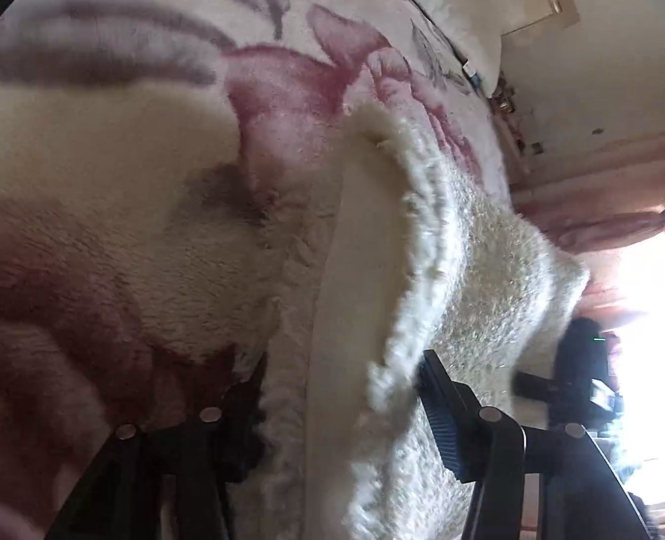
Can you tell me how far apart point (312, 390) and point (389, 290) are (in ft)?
0.135

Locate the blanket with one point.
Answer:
(96, 178)

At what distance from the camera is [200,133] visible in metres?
0.149

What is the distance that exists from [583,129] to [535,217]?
72.2 centimetres

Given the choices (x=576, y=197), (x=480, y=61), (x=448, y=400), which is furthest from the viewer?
(x=576, y=197)

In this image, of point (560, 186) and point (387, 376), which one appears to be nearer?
point (387, 376)

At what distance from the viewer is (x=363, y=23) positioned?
1.059 ft

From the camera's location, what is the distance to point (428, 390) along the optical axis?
9.4 cm

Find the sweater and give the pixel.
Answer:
(467, 257)

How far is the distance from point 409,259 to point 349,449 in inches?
2.54

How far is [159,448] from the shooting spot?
0.209 ft

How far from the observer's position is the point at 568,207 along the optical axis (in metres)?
1.006

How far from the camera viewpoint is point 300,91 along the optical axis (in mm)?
211

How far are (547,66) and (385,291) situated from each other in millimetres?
1524

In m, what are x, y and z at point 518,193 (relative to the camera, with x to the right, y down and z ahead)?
(0.903, -0.383, 1.243)

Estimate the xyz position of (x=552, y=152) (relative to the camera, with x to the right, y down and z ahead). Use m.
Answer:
(1.131, -0.620, 1.172)

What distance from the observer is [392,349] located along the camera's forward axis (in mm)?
92

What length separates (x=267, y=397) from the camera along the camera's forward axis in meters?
0.091

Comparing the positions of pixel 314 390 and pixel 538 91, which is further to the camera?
pixel 538 91
